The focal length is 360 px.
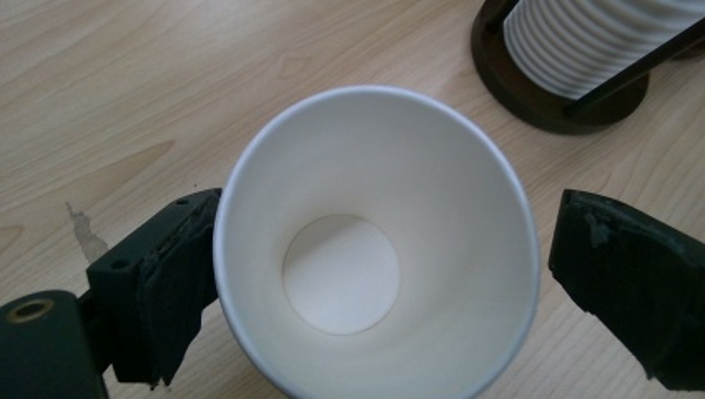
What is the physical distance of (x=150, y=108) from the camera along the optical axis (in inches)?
7.02

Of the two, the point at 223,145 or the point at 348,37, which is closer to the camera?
the point at 223,145

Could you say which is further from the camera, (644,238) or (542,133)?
(542,133)

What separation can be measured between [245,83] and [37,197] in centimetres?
10.7

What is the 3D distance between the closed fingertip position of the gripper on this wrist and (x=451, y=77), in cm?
12.9

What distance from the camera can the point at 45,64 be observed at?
7.02 inches

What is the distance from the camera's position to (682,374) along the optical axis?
0.064 meters

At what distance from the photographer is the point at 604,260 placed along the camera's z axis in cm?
7.6

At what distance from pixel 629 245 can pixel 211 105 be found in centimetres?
17.8

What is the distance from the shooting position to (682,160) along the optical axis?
211 mm

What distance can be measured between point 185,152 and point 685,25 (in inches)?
8.80

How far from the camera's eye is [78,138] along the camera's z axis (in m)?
0.169

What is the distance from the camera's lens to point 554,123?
19.5 centimetres

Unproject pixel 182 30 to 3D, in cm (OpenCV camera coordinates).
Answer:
(-9.2, -9.1, 19.4)

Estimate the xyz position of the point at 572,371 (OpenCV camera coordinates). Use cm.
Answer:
(10.2, 8.0, 16.6)

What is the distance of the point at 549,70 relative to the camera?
18.6cm

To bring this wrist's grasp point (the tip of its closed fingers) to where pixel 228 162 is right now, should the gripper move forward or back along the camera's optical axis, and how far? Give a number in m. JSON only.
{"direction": "forward", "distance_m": 0.063}

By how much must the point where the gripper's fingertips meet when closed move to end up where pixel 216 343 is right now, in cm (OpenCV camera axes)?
(-6.7, 5.9, 4.0)

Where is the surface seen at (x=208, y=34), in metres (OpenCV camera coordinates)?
(-0.078, -0.090, 0.195)

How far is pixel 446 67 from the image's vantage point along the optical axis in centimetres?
20.9

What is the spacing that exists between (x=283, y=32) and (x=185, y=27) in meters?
0.053

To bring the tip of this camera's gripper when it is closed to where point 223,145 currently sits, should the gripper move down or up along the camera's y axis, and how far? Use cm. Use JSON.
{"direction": "up", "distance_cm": 2.9}

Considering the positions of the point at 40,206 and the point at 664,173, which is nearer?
the point at 40,206

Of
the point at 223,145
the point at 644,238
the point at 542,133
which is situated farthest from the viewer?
the point at 542,133

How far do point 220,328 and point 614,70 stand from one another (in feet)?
0.721

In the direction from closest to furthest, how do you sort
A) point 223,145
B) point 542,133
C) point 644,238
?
point 644,238
point 223,145
point 542,133
